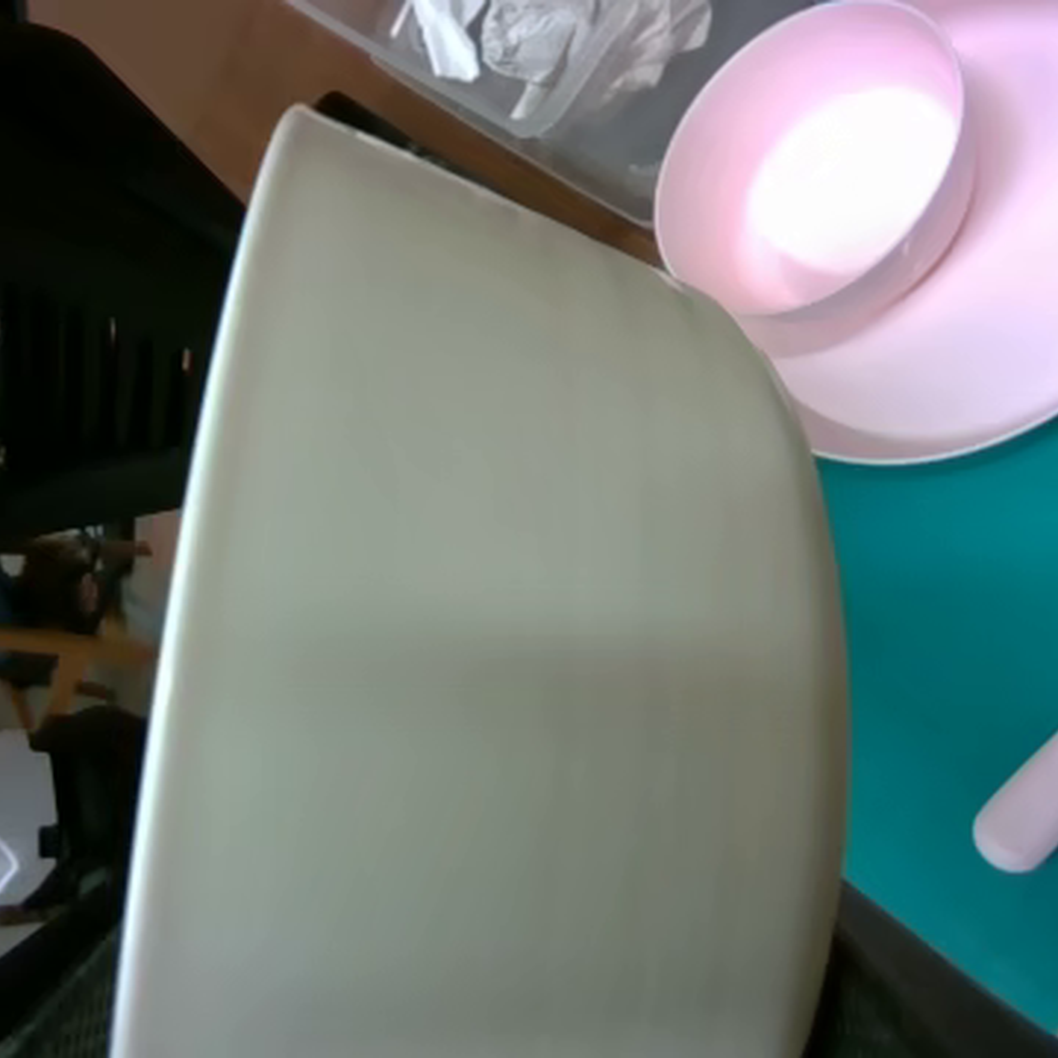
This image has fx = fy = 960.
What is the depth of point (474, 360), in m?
0.071
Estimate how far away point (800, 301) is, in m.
0.380
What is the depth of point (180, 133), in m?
0.824
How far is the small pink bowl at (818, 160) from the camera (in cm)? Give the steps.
Actual span ≈ 11.6 cm
Opposite edges: (665, 160), (971, 160)
Span in the image = 971 - 665 = 306 px
Distance from the camera = focal length × actual span / span in the image = 960 × 11.6 / 306 = 36.4 cm
